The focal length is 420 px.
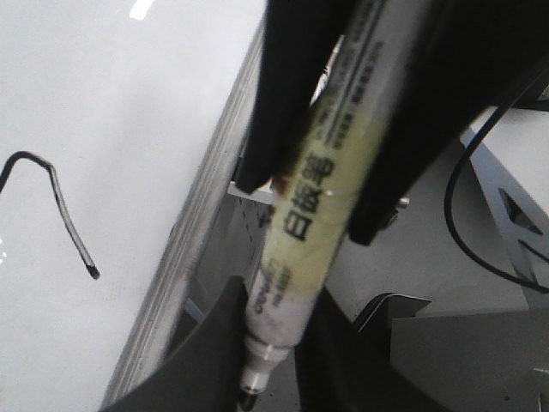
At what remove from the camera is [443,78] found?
7.9 centimetres

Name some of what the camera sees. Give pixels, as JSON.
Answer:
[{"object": "black cable", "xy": [450, 223]}]

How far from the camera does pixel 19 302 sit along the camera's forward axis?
0.159 meters

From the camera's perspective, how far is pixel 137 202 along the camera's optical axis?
19.6cm

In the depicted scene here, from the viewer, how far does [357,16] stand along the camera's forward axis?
0.065 m

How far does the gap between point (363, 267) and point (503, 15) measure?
106.2 cm

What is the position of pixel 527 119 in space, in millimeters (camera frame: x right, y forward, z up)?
(218, 369, 60)

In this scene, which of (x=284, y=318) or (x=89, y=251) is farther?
(x=89, y=251)

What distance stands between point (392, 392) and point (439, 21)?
62 millimetres

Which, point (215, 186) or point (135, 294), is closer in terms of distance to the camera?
point (135, 294)

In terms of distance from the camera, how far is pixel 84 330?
0.173 m

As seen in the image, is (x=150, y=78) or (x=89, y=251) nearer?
(x=89, y=251)

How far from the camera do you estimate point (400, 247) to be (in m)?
1.127

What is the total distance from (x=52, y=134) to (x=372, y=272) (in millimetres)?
1003

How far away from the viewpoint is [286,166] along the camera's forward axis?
78 millimetres

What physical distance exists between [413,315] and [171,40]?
80.0cm

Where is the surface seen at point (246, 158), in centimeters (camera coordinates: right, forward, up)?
(-0.5, 8.0, 0.6)

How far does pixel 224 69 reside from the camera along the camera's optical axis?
0.247 metres
